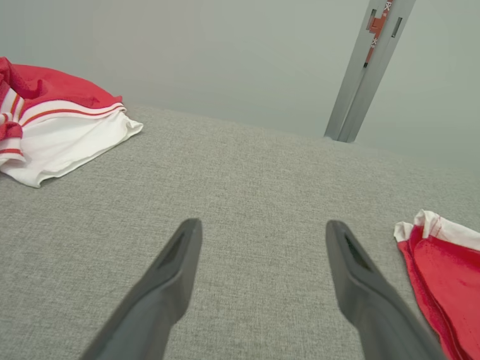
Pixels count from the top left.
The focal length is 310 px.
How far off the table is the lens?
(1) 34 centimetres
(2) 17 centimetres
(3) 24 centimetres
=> 2
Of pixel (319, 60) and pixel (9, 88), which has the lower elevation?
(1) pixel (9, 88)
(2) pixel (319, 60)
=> 2
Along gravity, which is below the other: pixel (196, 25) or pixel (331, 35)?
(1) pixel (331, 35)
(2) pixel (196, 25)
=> 2
